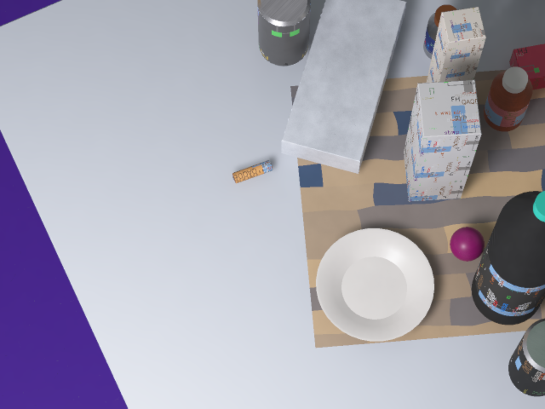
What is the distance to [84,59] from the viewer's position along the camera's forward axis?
196.6 cm

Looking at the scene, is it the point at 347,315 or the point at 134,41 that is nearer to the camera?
the point at 347,315

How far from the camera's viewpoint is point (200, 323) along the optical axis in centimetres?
184.1

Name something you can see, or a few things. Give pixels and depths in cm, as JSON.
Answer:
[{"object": "box", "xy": [343, 82], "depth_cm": 190.6}]

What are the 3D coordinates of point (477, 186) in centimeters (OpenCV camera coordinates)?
(26.0, -2.3, 190.2)

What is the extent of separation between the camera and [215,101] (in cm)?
194.4

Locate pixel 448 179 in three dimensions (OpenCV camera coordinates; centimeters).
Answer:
(21.5, -3.1, 183.0)

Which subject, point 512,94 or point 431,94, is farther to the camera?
point 512,94

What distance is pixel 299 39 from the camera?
189.8 cm

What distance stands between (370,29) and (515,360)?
472 millimetres

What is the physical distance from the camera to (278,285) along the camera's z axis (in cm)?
185.8

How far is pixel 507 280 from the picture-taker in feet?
5.553

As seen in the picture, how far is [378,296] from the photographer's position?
1.848 meters

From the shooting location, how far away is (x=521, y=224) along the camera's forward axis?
1599 millimetres

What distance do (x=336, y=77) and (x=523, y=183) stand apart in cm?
27.3

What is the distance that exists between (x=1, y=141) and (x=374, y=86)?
1.172 m

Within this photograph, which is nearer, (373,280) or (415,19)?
(373,280)

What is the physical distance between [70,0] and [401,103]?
0.462m
